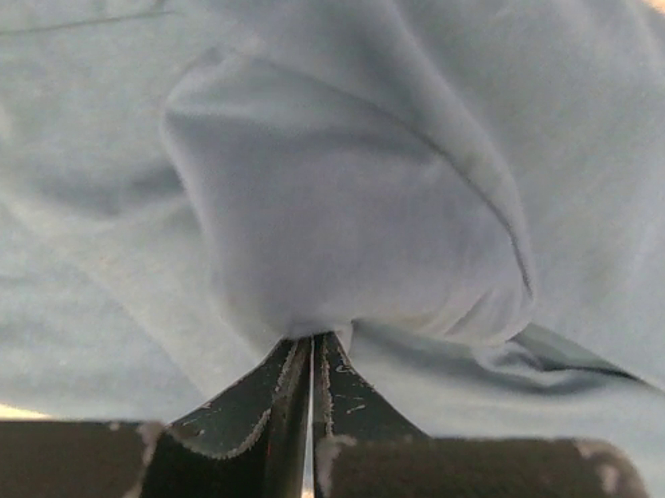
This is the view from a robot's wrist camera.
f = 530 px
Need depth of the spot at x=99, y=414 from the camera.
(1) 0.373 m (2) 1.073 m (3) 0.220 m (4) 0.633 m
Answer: (3)
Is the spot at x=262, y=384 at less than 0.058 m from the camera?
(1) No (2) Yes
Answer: (1)
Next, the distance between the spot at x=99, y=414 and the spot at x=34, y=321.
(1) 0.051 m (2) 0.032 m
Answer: (1)
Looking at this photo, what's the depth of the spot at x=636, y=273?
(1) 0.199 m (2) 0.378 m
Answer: (1)
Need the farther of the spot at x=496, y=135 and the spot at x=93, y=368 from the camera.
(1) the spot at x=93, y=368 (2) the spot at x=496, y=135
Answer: (1)
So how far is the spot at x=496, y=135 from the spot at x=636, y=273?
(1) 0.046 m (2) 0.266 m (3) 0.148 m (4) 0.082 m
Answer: (4)
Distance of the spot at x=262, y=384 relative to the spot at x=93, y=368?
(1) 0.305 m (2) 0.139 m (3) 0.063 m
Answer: (2)
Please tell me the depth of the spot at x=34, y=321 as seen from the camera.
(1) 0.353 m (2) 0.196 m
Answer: (2)
